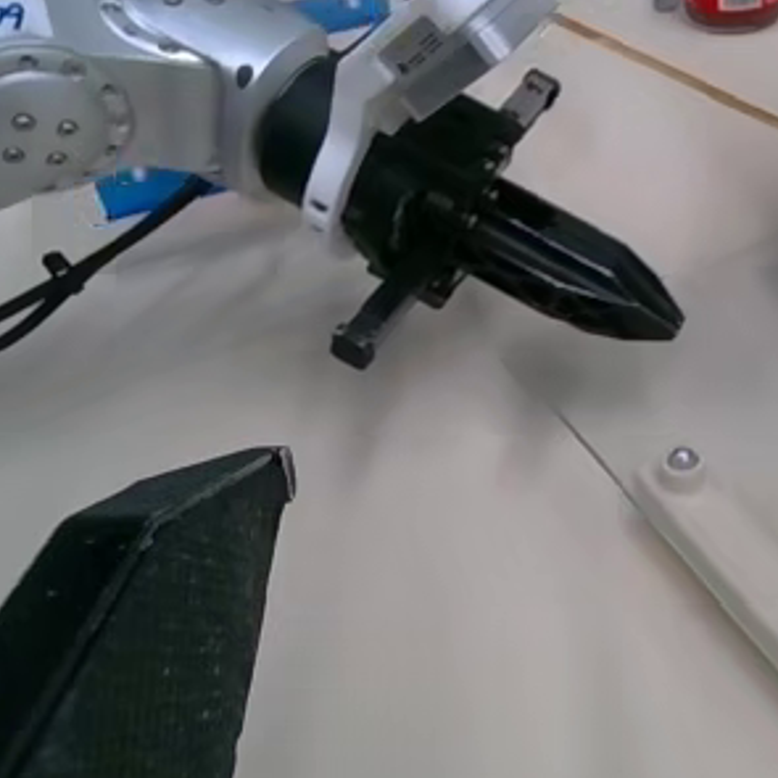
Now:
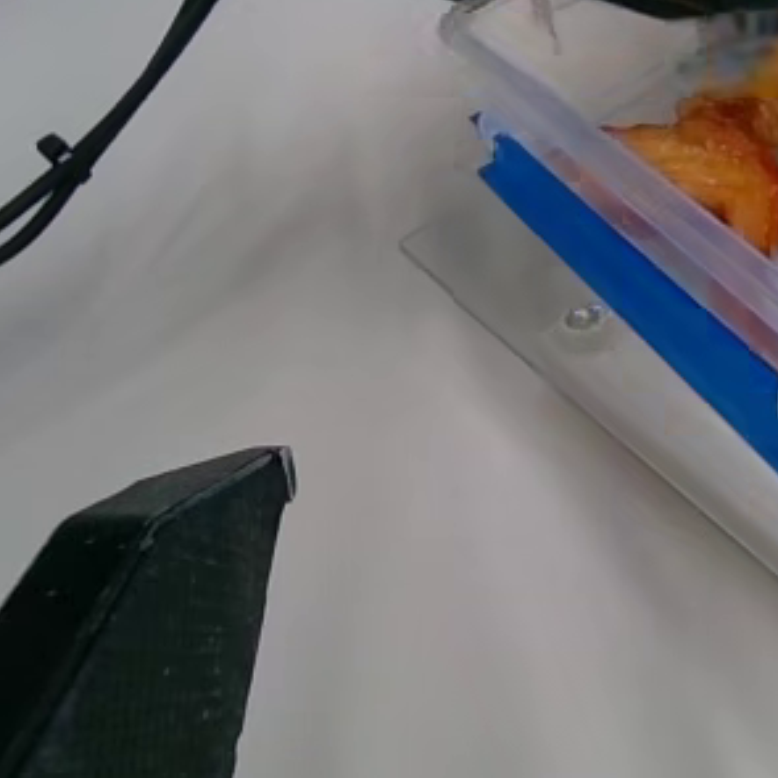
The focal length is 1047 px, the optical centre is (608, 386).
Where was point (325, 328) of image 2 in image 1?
[426, 414]
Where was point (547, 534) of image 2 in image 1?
[618, 659]
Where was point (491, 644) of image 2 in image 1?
[554, 759]
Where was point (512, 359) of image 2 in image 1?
[602, 479]
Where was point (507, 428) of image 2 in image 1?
[590, 547]
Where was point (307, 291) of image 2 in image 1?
[412, 374]
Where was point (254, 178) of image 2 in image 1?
hidden
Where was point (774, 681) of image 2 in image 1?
out of view
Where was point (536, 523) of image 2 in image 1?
[609, 647]
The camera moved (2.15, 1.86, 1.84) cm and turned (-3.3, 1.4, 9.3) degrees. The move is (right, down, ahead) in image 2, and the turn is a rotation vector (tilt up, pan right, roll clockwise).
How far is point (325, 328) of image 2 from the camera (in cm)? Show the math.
Same point in image 1: (426, 414)
Lens distortion: small
Corrected for the turn = (426, 414) rotated by (3.3, -1.4, -9.3) degrees = (402, 385)
Parallax in x = 402 - 325 = 77 px
Pixels from centre = 402 - 608 = -206 px
Depth = (focal length · move right - pixels from centre · move ahead) / parallax = (1047 · 2.15 - (-206) · 1.84) / 77 = (2251.05 - (-379.04)) / 77 = 2630.09 / 77 = 34.2 cm
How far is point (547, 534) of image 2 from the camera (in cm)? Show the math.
Same point in image 1: (618, 659)
Lens distortion: small
Corrected for the turn = (618, 659) rotated by (3.3, -1.4, -9.3) degrees = (631, 593)
Parallax in x = 631 - 547 = 84 px
Pixels from centre = 631 - 608 = 23 px
Depth = (focal length · move right - pixels from centre · move ahead) / parallax = (1047 · 2.15 - 23 · 1.84) / 84 = (2251.05 - 42.32) / 84 = 2208.73 / 84 = 26.3 cm
